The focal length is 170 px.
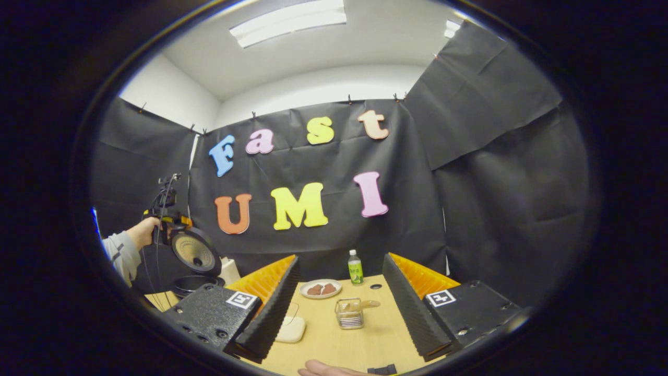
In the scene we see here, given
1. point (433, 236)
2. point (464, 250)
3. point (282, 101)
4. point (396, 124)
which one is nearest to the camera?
point (464, 250)

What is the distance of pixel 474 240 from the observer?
2.092 ft

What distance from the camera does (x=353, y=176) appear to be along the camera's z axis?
107.3 centimetres

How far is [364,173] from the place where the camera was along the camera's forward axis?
105.8 centimetres

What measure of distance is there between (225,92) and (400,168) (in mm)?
2606

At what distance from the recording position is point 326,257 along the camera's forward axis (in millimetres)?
954

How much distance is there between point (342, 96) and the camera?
134.4cm

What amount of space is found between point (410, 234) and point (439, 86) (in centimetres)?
113.0

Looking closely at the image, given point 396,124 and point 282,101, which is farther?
point 282,101

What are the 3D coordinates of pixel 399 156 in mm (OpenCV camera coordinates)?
(428, -264, 1058)

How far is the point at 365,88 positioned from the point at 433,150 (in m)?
1.022

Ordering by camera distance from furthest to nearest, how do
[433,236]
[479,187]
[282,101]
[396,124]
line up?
[282,101]
[396,124]
[433,236]
[479,187]

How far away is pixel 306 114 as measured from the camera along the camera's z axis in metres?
1.217

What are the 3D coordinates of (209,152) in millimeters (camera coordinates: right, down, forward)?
(-1089, -377, 1101)

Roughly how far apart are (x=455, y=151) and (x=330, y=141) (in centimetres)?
83.8

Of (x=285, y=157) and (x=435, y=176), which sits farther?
(x=285, y=157)

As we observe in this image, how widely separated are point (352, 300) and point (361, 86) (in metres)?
1.882

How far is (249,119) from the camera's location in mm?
1207

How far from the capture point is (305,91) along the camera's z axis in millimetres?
1392

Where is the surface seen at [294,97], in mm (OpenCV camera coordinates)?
(-409, -1041, 1375)

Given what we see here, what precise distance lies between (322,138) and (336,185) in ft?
1.358

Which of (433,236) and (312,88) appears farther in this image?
(312,88)

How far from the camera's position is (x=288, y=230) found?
1.011 metres
